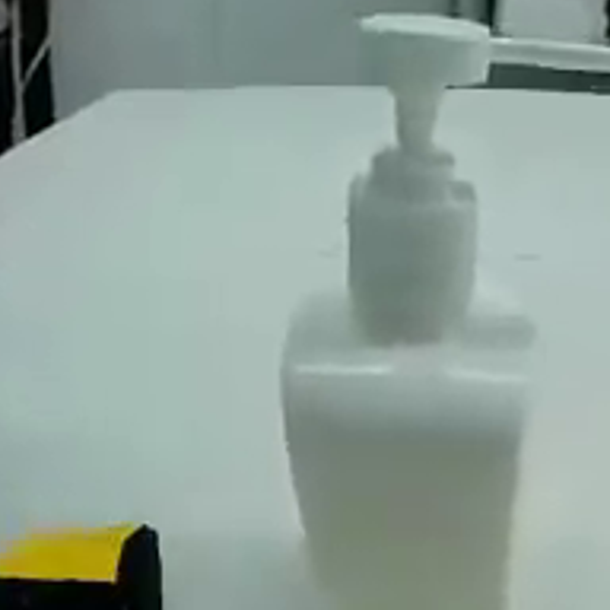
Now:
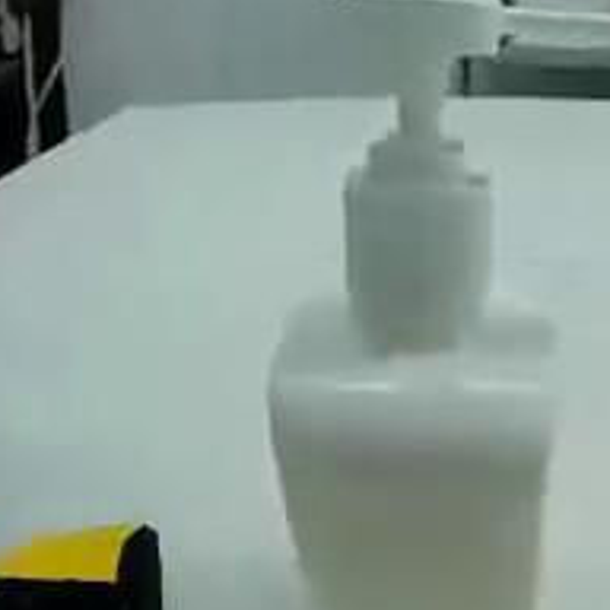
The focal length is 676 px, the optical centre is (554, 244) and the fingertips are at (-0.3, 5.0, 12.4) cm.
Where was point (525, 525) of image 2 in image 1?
[504, 504]
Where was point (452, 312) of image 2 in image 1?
[440, 310]
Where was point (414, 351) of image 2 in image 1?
[407, 342]
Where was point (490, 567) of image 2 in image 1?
[474, 543]
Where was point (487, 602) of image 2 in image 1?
[471, 576]
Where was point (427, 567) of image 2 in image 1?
[418, 536]
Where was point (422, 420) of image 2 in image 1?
[414, 404]
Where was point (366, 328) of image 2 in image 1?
[364, 321]
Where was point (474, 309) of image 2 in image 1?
[460, 308]
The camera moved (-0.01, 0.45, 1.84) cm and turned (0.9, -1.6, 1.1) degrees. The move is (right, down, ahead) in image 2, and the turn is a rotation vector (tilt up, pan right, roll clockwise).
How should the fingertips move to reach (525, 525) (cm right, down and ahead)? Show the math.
Match in image 1: (504, 504)
Lens distortion: too large to triangulate
Depth by eye ≈ 12.9 cm
Right of the camera ≈ -0.6 cm
Down from the camera ≈ 5.7 cm
From the fingertips = (right, down, depth) - fingertips = (-0.6, 5.7, 12.9) - (-0.3, 5.0, 12.4) = (-0.3, 0.7, 0.5) cm
Is that point where the fingertips would close? yes
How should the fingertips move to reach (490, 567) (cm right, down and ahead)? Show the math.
Match in image 1: (474, 543)
Lens distortion: too large to triangulate
Depth by eye ≈ 13.3 cm
Right of the camera ≈ -1.4 cm
Down from the camera ≈ 6.9 cm
From the fingertips = (right, down, depth) - fingertips = (-1.4, 6.9, 13.3) - (-0.3, 5.0, 12.4) = (-1.1, 1.9, 0.9) cm
Is that point where the fingertips would close? no
